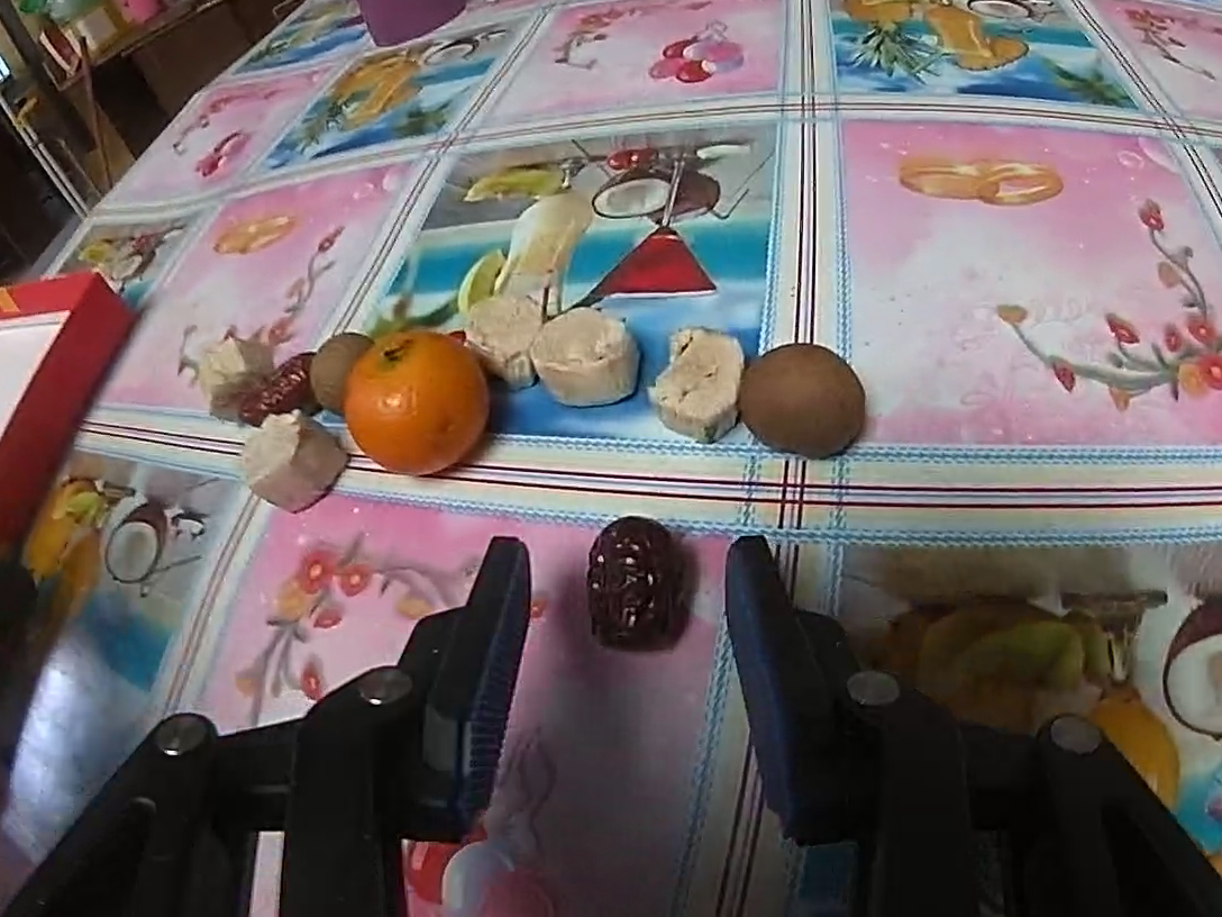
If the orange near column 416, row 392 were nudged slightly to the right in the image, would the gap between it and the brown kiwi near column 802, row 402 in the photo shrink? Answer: Yes
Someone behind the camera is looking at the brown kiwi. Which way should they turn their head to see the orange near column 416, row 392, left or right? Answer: Left
